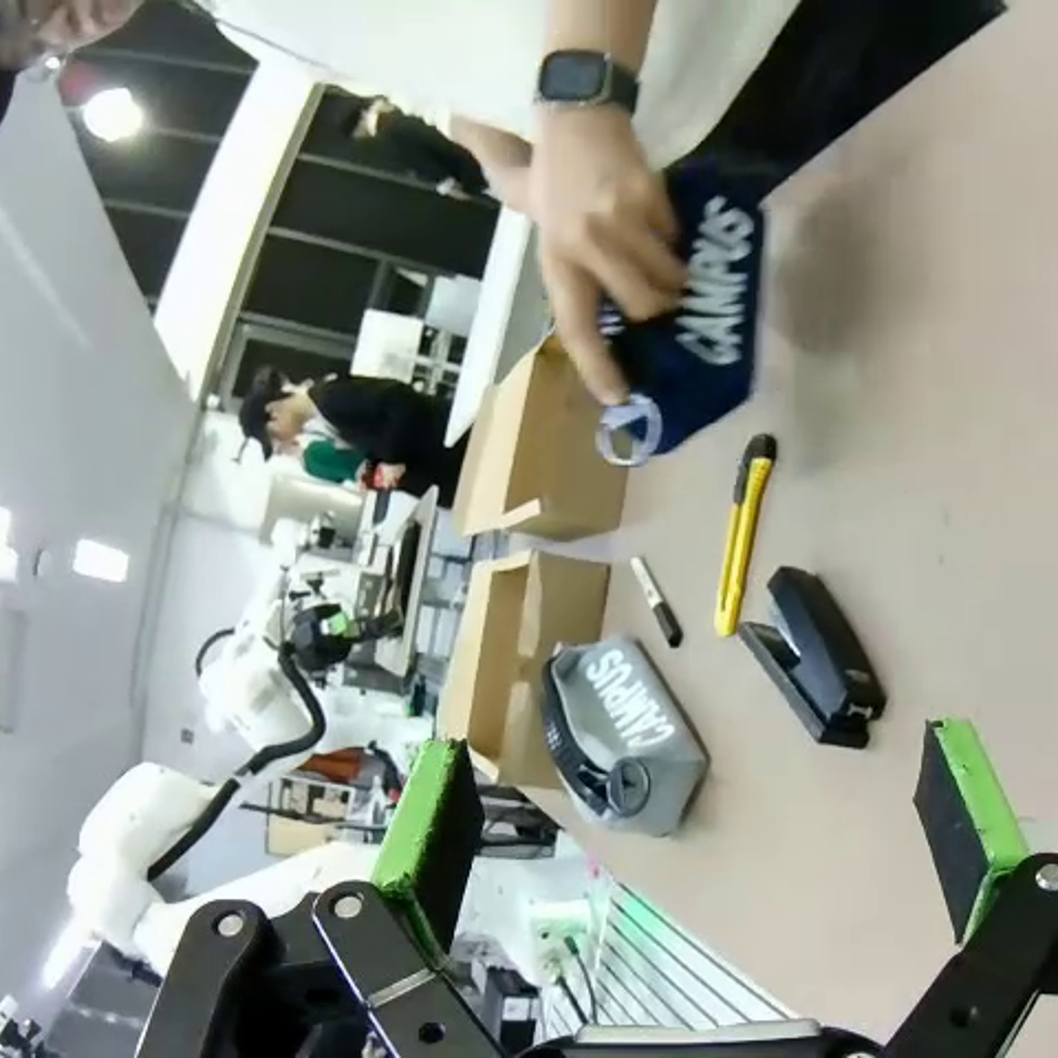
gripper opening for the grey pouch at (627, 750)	10.1 cm.
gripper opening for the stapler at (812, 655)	5.2 cm.
